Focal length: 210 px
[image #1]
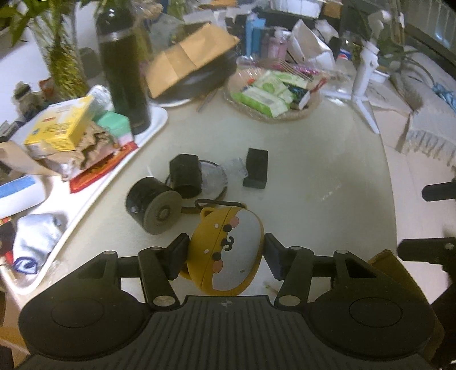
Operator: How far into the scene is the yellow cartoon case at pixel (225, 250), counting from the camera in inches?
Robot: 5.0
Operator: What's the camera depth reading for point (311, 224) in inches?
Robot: 10.3
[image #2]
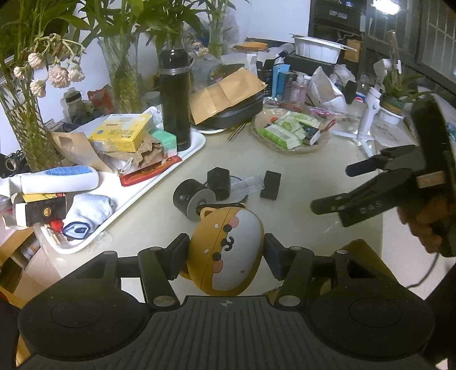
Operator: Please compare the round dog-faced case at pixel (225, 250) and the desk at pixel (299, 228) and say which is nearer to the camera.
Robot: round dog-faced case
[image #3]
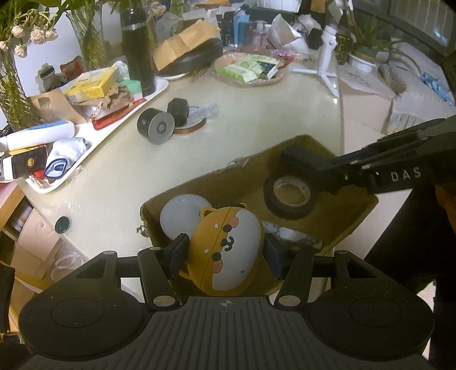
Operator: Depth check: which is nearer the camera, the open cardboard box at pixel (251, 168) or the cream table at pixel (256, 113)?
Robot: open cardboard box
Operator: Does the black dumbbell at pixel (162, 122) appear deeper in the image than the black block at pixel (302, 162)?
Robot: Yes.
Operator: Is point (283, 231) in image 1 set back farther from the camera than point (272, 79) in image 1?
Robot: No.
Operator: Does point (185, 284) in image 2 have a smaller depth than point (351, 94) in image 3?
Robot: Yes.
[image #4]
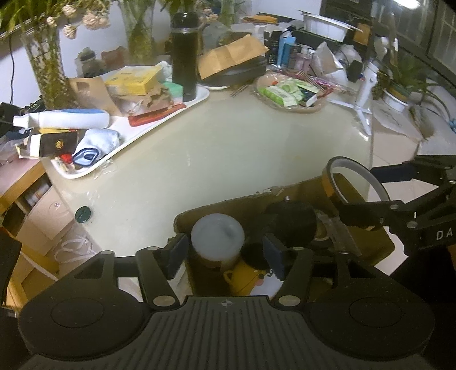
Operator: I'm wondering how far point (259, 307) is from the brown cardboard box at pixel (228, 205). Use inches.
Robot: 6.7
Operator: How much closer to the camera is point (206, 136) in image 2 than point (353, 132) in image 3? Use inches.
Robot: 21.9
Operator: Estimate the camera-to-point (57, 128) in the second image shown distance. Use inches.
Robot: 22.6
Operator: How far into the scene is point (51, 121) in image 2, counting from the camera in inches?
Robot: 23.4
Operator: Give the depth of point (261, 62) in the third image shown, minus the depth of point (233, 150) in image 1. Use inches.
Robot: 7.2
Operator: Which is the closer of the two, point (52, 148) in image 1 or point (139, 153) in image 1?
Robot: point (52, 148) in image 1
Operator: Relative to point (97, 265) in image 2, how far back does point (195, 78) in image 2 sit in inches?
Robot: 24.1
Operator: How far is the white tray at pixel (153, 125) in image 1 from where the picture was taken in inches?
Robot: 14.6
